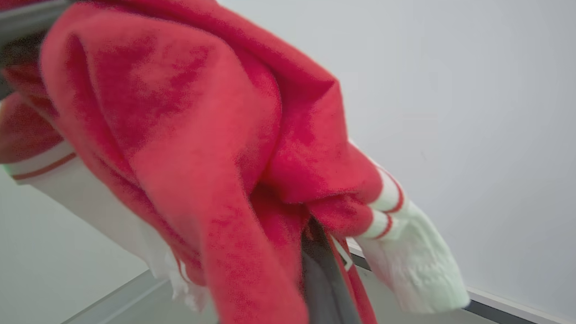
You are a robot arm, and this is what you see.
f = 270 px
please estimate depth for pixel (555,7)
Give it in mm. 378
distance pixel (57,305) and pixel (538,30)
Give it in mm. 1022
What is the depth value of pixel (572,133) (mm)? 405
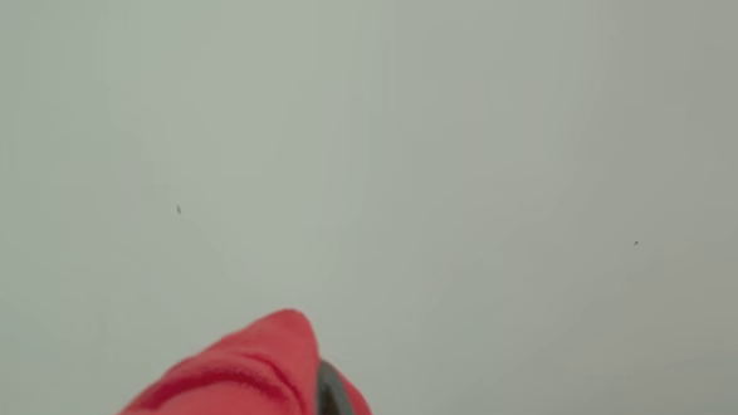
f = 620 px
please estimate depth for pixel (557,182)
Give it in mm. 741
distance pixel (274,193) and pixel (651,385)
Give it in mm. 534
What is the depth value of pixel (234,262) (mm)? 647
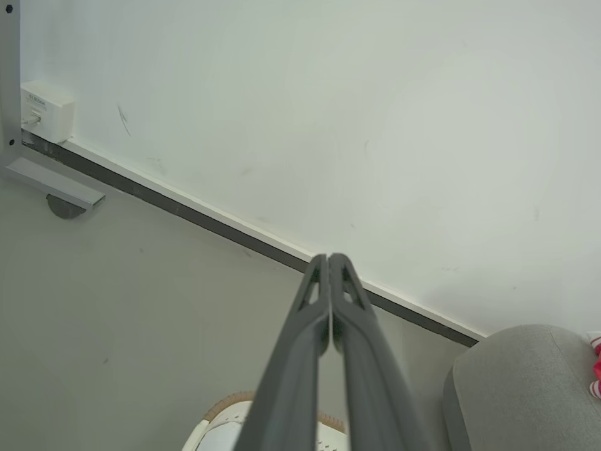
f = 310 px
please estimate depth for pixel (252,252)
Give it in mm. 792
distance pixel (320,187) and pixel (282,22)
Give it in mm. 311
What is the depth value of pixel (475,77) (mm)? 524
